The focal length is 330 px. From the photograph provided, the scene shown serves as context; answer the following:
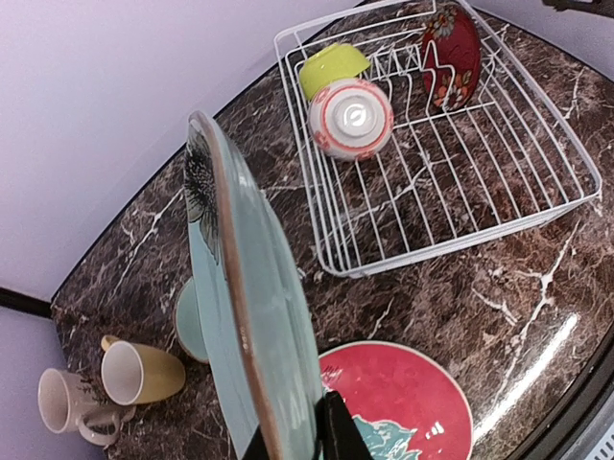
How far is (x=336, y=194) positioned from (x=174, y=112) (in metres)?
0.353

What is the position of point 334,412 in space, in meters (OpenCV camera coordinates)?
(0.009, 0.047, 0.077)

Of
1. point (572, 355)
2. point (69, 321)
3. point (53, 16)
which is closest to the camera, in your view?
point (572, 355)

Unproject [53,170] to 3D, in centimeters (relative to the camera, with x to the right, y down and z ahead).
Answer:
(-43.6, -10.9, 46.5)

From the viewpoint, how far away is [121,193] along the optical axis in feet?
1.954

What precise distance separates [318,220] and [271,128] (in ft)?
0.644

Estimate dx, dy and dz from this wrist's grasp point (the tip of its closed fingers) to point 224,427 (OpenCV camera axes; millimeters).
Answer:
(-100, 206, 283)

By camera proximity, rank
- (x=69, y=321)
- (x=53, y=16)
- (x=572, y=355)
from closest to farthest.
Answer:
(x=572, y=355) → (x=53, y=16) → (x=69, y=321)

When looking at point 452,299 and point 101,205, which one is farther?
point 101,205

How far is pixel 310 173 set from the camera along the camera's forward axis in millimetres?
478

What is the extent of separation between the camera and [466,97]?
37.2 centimetres

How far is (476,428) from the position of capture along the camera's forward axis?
285 millimetres

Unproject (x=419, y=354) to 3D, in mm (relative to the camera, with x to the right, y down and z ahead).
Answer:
(120, 122, 298)

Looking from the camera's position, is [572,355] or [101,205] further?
[101,205]

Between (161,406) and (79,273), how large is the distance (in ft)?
1.141

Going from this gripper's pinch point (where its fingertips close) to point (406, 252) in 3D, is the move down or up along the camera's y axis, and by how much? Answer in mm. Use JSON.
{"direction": "up", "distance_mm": 28}

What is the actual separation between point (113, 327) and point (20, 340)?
0.850 feet

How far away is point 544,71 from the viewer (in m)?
0.411

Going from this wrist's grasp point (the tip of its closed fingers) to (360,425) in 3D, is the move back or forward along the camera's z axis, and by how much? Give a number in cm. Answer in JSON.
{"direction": "forward", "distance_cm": 21.0}

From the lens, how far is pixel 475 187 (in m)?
0.389

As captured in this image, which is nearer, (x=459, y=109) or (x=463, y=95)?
(x=463, y=95)

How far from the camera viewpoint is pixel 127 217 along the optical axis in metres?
0.582

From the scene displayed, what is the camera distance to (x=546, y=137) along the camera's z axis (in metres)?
0.375

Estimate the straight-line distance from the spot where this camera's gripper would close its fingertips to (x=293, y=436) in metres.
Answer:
0.034

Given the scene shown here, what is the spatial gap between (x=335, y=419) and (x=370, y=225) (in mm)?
360

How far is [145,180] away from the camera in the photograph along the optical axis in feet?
2.024

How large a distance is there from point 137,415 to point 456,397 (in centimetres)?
45.3
